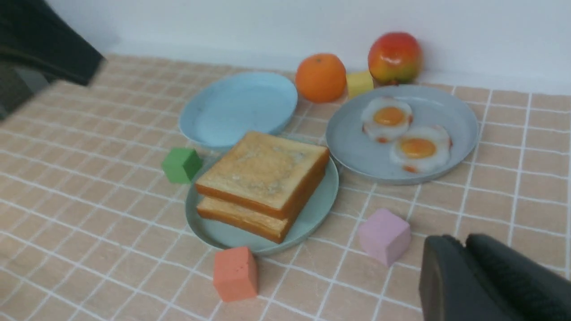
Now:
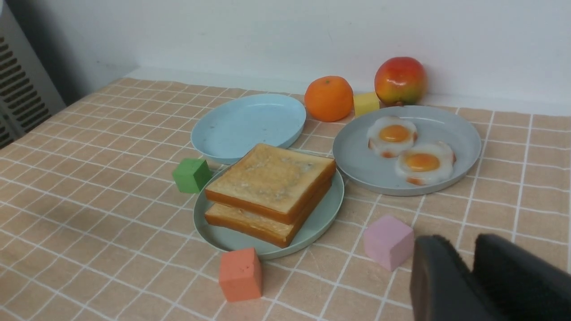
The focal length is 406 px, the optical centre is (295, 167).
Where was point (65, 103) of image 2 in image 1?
[46, 80]
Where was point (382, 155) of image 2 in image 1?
[376, 140]
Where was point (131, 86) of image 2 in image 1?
[113, 63]
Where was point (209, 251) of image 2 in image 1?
[203, 247]
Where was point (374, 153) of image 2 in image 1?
[368, 138]
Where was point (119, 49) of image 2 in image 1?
[99, 23]
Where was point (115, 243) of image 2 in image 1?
[107, 239]
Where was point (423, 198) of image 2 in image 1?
[419, 187]
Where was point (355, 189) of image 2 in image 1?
[350, 178]
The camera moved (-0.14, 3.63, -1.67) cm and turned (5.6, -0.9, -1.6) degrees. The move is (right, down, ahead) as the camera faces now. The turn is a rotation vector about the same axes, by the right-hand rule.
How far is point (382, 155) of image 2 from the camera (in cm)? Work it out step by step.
In image 1: (376, 140)
Lens distortion: small
With the camera's turn undone = (376, 140) rotated by (-5.6, 0.9, 1.6) degrees = (383, 182)
Disparity in y = 182 - 155 = 27 px
Pixels from centre = 182 - 167 = 15 px
Depth = (focal length * move down - pixels from centre * move ahead) / disparity = (406 * 3.63 - 15 * (-1.67)) / 27 = (1473.78 - (-25.05)) / 27 = 1498.83 / 27 = 55.5 cm
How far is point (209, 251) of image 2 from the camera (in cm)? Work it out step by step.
In image 1: (203, 247)
Lens distortion: small
With the camera's turn undone = (203, 247) rotated by (-5.6, 0.9, 1.6) degrees = (205, 286)
Disparity in y = 286 - 251 = 35 px
Pixels from centre = 286 - 167 = 119 px
Depth = (focal length * move down - pixels from centre * move ahead) / disparity = (406 * 3.63 - 119 * (-1.67)) / 35 = (1473.78 - (-198.73)) / 35 = 1672.51 / 35 = 47.8 cm
